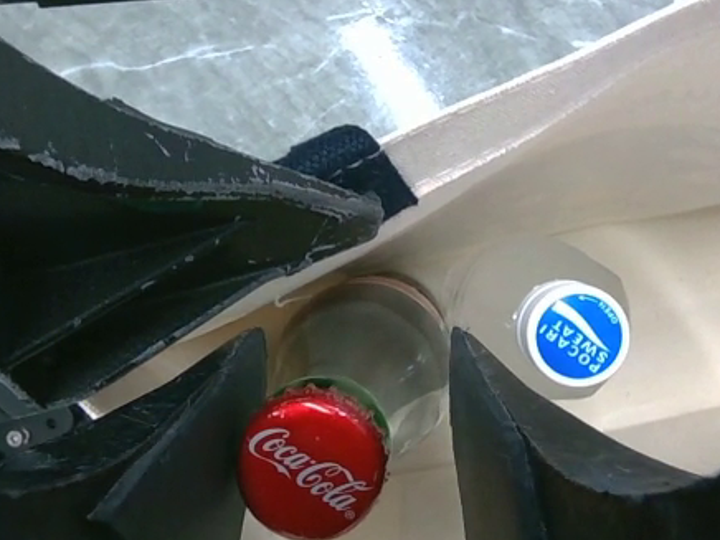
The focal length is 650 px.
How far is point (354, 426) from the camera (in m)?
0.112
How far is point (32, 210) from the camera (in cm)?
9.9
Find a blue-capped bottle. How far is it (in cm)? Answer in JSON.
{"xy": [542, 304], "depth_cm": 18.6}
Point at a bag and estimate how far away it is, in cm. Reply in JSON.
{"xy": [707, 151], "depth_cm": 25.4}
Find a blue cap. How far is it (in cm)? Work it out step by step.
Location: (572, 326)
Edge pixels: (533, 290), (613, 371)
Size in pixels = √((613 - 533)² + (371 - 290)²) = 114 px
Real size ≈ 3.2 cm
Distance = focal length × real size / size in pixels = 650 × 3.2 / 114 = 18.2 cm
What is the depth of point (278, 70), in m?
0.402
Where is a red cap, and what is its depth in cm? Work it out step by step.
Location: (316, 448)
Edge pixels: (290, 535), (335, 390)
Size in pixels = √((335 - 290)² + (535 - 390)²) = 152 px
Real size ≈ 2.6 cm
Distance = focal length × real size / size in pixels = 650 × 2.6 / 152 = 11.1 cm
